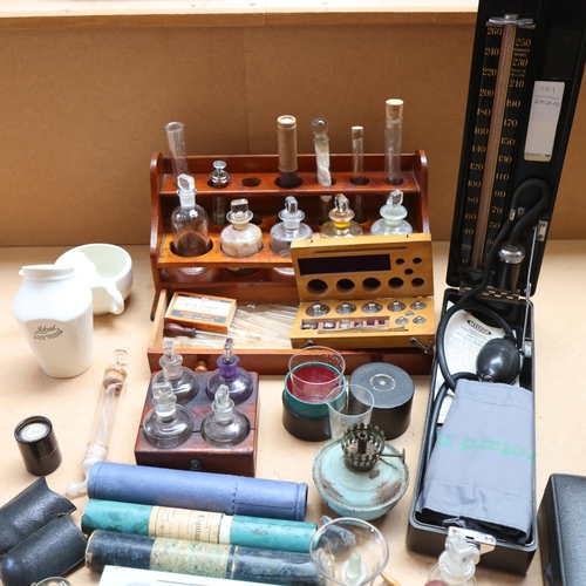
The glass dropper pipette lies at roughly 1181 millimeters from the camera.
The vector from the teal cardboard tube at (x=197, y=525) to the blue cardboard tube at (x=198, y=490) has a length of 37 millimeters.
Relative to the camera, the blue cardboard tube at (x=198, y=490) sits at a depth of 1074 millimeters.
